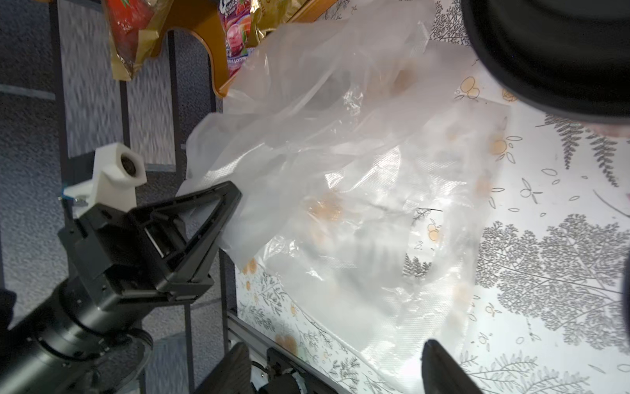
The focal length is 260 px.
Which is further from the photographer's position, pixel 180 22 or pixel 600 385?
pixel 180 22

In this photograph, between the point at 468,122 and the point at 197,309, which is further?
the point at 197,309

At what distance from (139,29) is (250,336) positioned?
55.3 cm

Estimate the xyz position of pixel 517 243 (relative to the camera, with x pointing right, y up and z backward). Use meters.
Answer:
(0.169, -0.036, -0.205)

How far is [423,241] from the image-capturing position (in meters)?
0.268

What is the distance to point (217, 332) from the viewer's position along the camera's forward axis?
668 mm

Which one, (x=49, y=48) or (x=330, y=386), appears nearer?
(x=330, y=386)

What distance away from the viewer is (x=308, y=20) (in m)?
0.381

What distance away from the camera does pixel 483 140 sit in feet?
0.732

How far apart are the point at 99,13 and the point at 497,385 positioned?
2.714 feet

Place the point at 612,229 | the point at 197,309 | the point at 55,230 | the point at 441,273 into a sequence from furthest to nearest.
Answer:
the point at 197,309 > the point at 55,230 > the point at 441,273 > the point at 612,229

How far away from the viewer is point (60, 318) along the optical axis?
19.2cm

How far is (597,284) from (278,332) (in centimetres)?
45.5

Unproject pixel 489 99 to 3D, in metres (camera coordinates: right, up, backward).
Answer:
(0.152, 0.078, -0.220)

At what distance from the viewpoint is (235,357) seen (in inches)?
3.32

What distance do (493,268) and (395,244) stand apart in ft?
0.325

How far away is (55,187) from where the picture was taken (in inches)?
19.51

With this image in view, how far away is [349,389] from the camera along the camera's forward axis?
0.356 metres

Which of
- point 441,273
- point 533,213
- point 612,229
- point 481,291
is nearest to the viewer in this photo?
point 612,229

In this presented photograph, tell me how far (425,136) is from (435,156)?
0.074 feet

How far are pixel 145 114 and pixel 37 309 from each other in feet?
1.595

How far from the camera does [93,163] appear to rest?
0.231 metres

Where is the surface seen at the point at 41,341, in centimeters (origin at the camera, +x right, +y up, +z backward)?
(-18.9, -9.4, -19.3)
